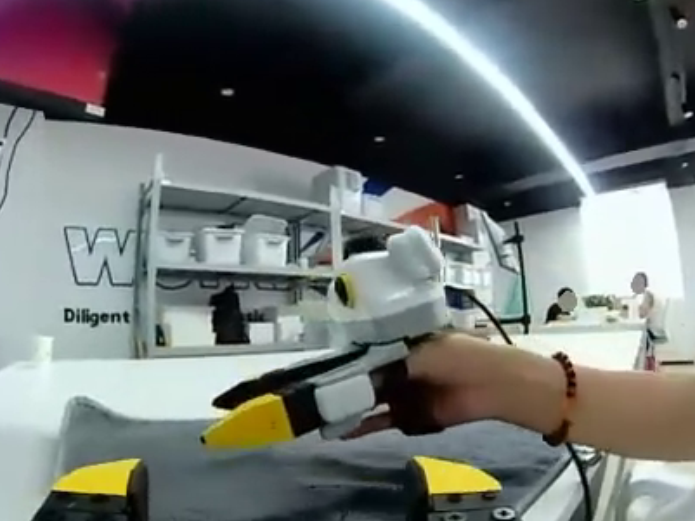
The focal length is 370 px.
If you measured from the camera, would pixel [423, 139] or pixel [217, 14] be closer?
Pixel [217, 14].
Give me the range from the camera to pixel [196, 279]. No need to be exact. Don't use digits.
Two hundred eighty-two centimetres.
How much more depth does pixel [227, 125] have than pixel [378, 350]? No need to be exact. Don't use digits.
Two hundred eighty-two centimetres.
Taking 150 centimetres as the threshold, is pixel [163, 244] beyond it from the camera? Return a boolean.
True
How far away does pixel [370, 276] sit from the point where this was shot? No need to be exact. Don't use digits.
Twenty-five centimetres.
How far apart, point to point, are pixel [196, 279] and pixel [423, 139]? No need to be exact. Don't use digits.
Two hundred sixty-seven centimetres.
